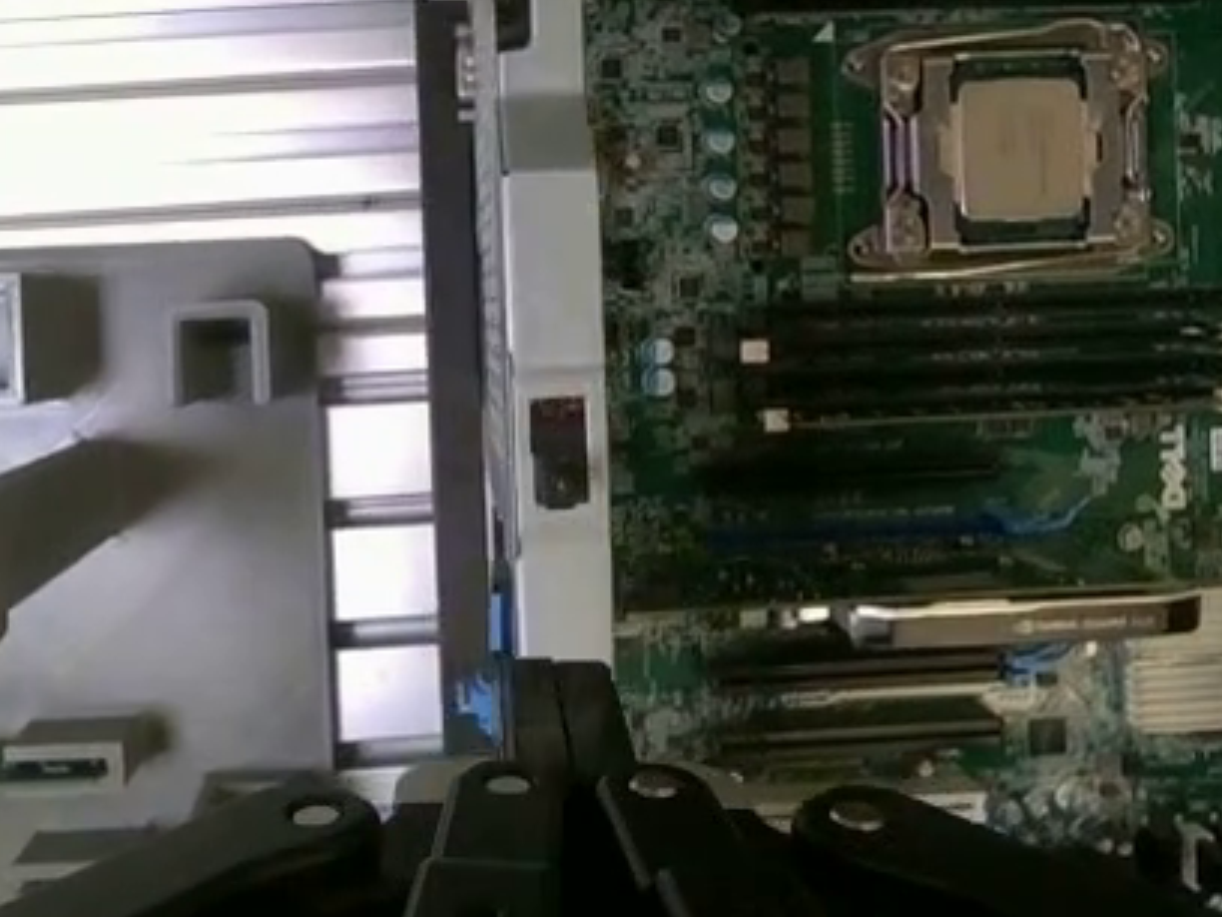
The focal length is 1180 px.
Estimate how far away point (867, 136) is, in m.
0.360
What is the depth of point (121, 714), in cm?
37.3
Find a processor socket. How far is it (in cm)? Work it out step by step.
Position in the image: (1010, 127)
Opposite edges: (882, 155), (1146, 142)
Span in pixels = √((1146 − 882)² + (155 − 142)²) = 264 px
Actual span ≈ 8.1 cm
Distance from the camera = focal length × actual span ÷ span in pixels = 1180 × 8.1 ÷ 264 = 36.2 cm
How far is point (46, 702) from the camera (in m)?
0.372
